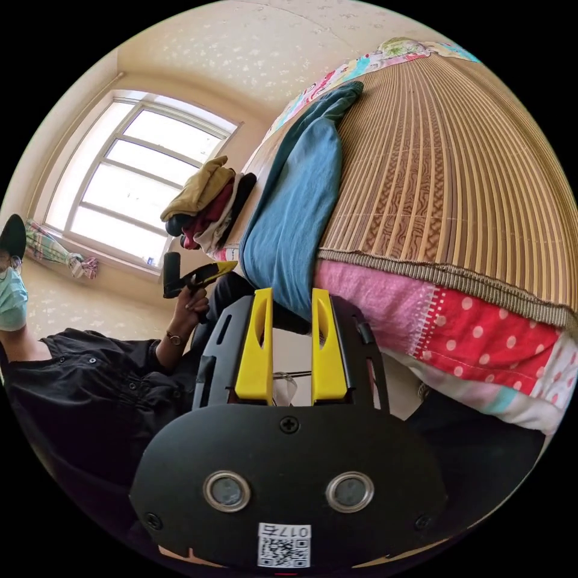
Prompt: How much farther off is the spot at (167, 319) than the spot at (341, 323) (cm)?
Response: 112.1 centimeters

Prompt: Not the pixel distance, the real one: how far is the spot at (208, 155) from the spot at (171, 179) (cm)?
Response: 42.5 centimeters

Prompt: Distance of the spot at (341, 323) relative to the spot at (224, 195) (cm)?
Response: 60.3 centimeters

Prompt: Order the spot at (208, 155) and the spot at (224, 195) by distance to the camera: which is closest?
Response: The spot at (224, 195)

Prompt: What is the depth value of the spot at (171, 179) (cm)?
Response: 112.9 centimeters

